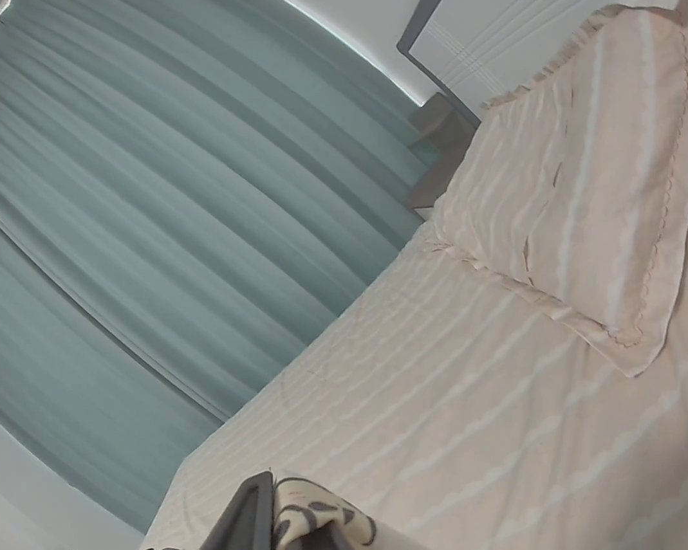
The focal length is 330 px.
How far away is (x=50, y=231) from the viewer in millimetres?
1293

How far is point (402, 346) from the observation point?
0.704 m

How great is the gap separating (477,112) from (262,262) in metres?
1.009

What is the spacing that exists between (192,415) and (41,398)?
1161 mm

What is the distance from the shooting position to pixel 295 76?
4.245 ft

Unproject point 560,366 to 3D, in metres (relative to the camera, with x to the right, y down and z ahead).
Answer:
(0.260, 0.100, 0.361)

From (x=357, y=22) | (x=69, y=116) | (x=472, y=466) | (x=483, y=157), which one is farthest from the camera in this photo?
(x=69, y=116)

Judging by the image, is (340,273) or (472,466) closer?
(472,466)

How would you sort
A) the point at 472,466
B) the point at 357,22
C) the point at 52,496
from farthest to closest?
the point at 52,496, the point at 357,22, the point at 472,466

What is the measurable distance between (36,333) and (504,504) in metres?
2.292

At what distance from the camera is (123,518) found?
180.7 cm

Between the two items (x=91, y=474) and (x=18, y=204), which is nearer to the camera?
(x=18, y=204)

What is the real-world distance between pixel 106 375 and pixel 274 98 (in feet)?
5.619

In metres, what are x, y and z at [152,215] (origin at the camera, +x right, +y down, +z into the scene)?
(-0.860, -0.289, 1.346)

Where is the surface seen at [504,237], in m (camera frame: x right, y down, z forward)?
(0.264, -0.064, 0.539)

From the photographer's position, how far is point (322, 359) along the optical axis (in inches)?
40.06

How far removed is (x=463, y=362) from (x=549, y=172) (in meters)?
0.314

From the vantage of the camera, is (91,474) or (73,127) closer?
(73,127)

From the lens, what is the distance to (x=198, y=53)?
1208mm

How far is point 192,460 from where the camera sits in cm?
131.9

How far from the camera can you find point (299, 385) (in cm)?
100.7

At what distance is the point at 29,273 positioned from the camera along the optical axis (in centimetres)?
133.3

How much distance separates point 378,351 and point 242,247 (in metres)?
0.895
